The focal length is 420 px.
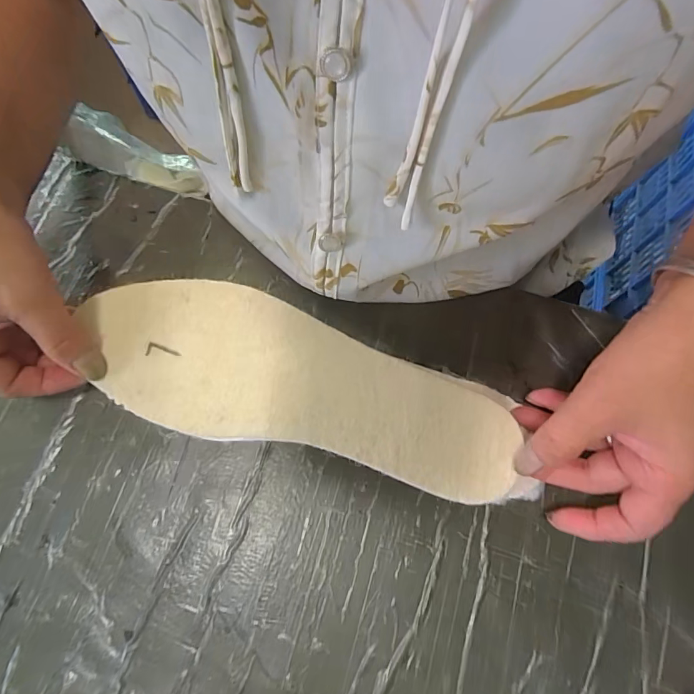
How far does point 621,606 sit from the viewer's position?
0.246 m

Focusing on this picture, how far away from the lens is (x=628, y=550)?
0.839 ft

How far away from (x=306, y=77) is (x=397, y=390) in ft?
0.561

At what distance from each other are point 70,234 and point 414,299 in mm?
257

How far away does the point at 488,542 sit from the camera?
257 millimetres

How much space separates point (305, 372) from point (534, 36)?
0.194m

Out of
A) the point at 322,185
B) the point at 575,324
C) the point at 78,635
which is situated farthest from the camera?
the point at 575,324

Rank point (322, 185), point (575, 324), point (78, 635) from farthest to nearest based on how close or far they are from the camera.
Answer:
point (575, 324), point (78, 635), point (322, 185)

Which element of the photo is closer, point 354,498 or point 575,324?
point 354,498

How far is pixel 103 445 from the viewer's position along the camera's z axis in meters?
0.269

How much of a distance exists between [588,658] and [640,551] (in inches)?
2.73

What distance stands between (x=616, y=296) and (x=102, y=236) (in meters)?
0.811

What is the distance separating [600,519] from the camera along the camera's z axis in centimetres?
22.5

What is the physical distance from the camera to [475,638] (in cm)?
24.1

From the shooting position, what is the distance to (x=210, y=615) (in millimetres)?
243

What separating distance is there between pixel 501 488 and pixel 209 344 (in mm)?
198

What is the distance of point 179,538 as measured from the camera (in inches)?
10.08

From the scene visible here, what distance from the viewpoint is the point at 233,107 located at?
0.194 metres

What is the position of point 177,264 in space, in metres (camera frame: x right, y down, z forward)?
(-0.125, -0.061, 0.308)

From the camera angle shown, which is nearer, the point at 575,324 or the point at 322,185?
the point at 322,185

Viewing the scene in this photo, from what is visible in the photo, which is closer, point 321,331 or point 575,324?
point 321,331

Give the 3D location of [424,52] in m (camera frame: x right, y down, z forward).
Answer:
(0.030, -0.113, 0.161)

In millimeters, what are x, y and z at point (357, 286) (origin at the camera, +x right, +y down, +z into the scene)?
(7, -37, 256)
